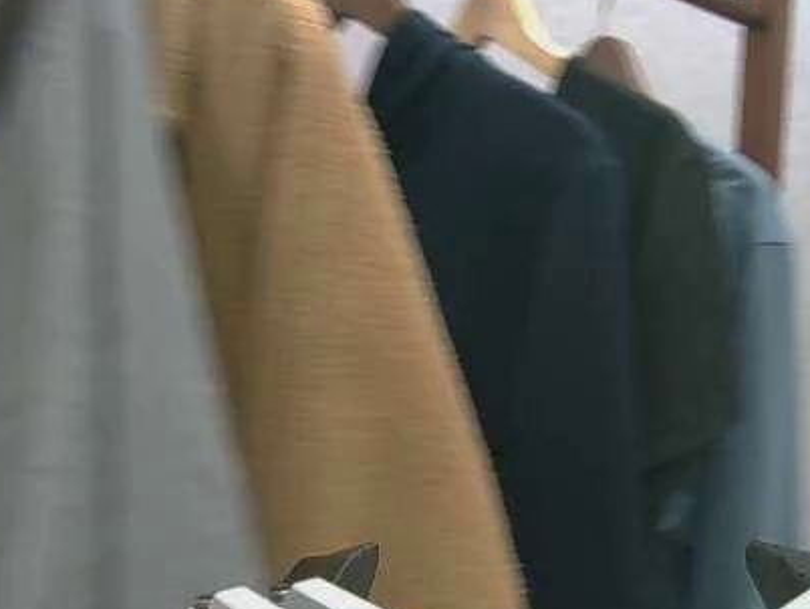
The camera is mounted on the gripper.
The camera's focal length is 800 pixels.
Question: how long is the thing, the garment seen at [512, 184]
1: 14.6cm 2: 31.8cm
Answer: 2

